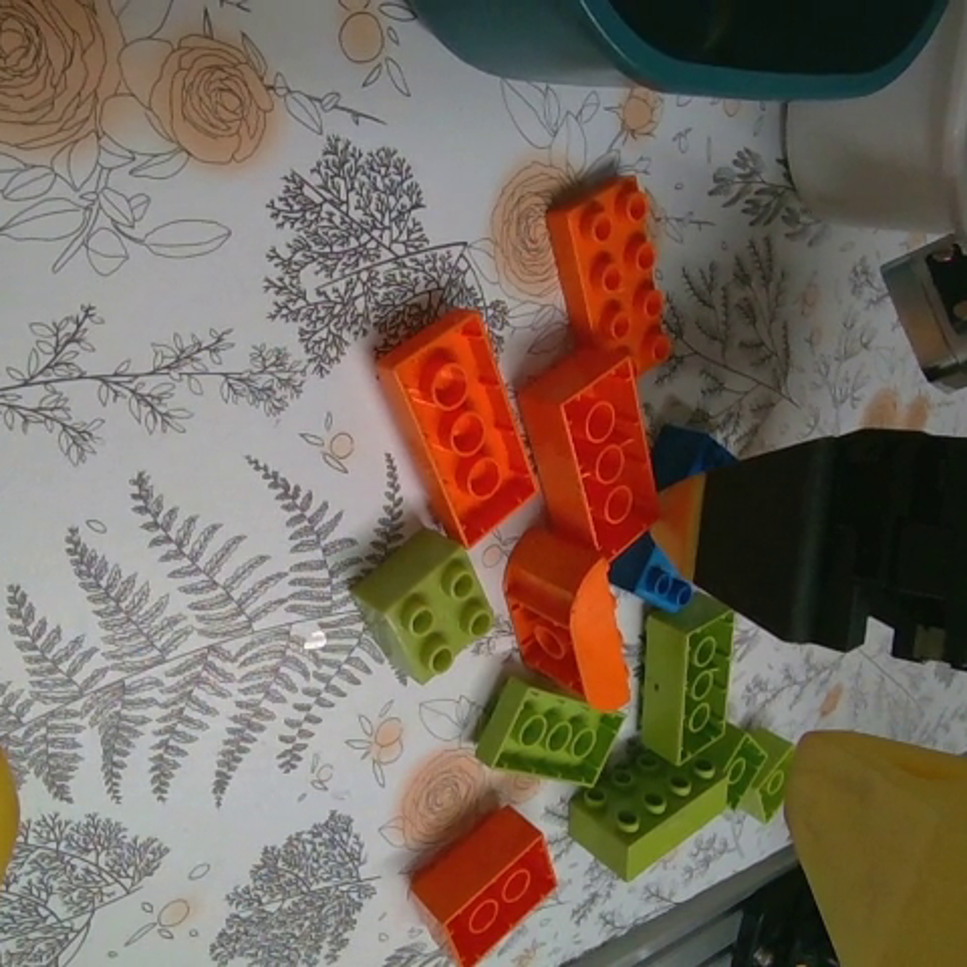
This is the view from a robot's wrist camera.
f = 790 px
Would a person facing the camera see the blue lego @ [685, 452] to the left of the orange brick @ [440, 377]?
Yes

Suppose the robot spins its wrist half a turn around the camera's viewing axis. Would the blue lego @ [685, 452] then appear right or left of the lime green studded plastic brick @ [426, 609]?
Left

